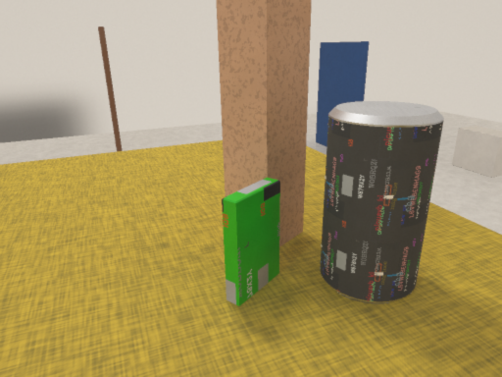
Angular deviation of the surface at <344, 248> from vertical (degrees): 0 degrees
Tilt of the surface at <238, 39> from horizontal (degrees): 90 degrees
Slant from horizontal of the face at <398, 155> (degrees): 90 degrees
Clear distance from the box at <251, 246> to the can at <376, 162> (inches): 1.2 in
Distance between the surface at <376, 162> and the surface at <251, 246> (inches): 3.6 in
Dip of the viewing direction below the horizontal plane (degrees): 21 degrees
